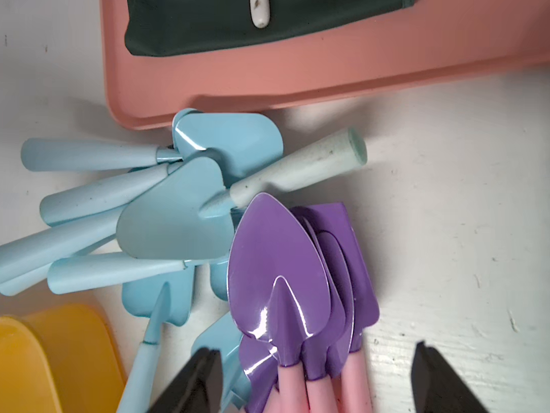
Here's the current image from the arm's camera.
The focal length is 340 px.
<question>Tell me the sideways offset of the purple-bladed shovel at column 279, row 296 relative to the end effector. No need to be exact.</question>
<answer>Left 25 mm.</answer>
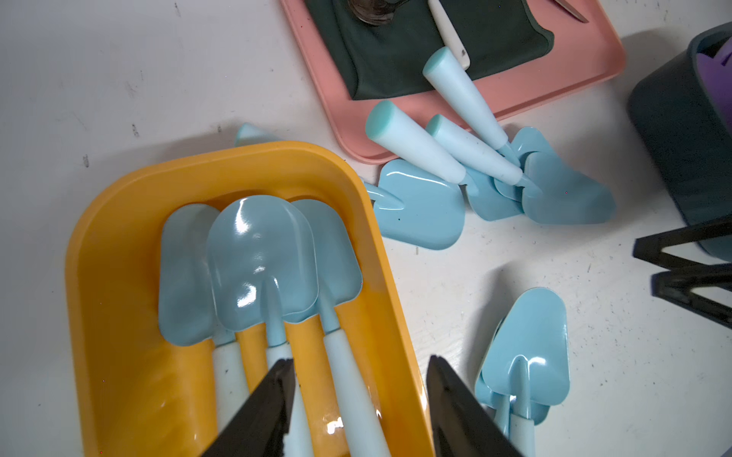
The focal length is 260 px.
<question>Tell me the sideways offset of the shovel at column 260, row 248 relative to the end effector. No need to be exact.</question>
<answer>Left 68 mm.</answer>
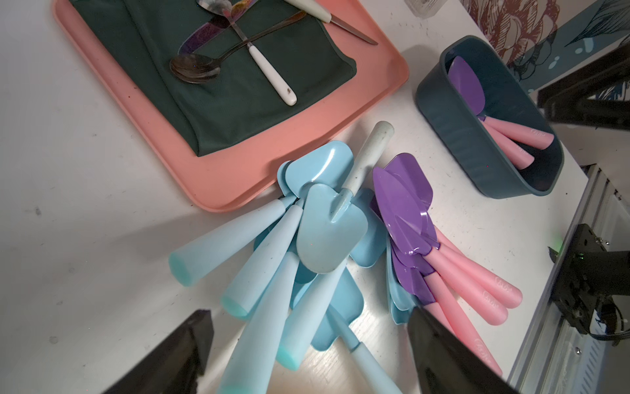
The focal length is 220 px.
<question>Tell me the sideways offset of the dark blue oblong storage box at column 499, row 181 relative to the end effector. No need to be exact.</question>
<answer>Right 278 mm.</answer>
